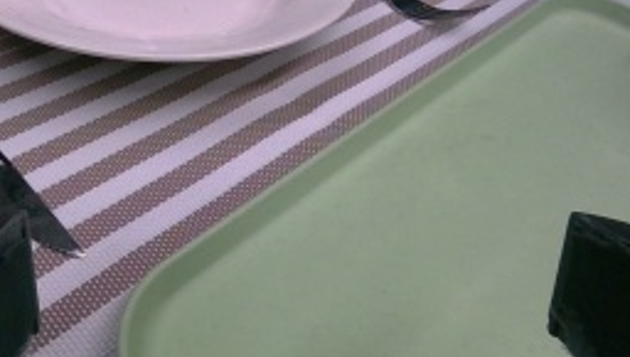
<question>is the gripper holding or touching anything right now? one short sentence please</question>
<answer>no, the gripper's fingers are open and there's nothing between them but a view of the surface below.</answer>
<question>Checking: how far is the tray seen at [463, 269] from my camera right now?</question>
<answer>20.3cm.</answer>
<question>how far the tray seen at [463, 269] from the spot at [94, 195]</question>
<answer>14.0cm.</answer>
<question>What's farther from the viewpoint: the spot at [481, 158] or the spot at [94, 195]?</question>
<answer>The spot at [481, 158].</answer>
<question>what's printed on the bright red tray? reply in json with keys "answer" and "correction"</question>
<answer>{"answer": null, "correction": "the tray is light green, not bright red, and no print is visible on it"}</answer>
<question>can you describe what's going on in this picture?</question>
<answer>a pale green tray fills much of the right side, next to a striped placemat or cloth with a light-coloured plate on it. a pointed dark utensil lies on the stripes at the left, and part of another dark utensil shows near the top. dark gripper fingers poke in at the lower left and right edges.</answer>
